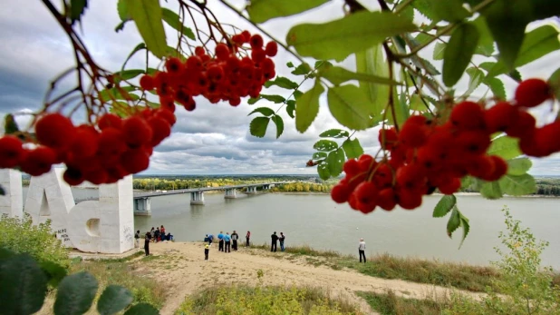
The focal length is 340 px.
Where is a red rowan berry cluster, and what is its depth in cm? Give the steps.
Position in the image: (445, 152)
Endpoints: (333, 197), (550, 97)
Apparent size = √((550 - 333)² + (197 - 97)²) = 239 px
Actual size ≈ 8.5 cm
Depth = focal length · actual size / apparent size = 340 · 8.5 / 239 = 12.1 cm
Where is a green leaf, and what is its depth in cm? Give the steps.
Position in the image: (346, 34)
Endpoints: (288, 44), (411, 23)
Apparent size = √((411 - 288)² + (44 - 23)²) = 125 px
Actual size ≈ 4.4 cm
Depth = focal length · actual size / apparent size = 340 · 4.4 / 125 = 12.0 cm
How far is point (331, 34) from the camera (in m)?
0.12
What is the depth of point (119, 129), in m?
0.12
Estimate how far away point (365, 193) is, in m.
0.12
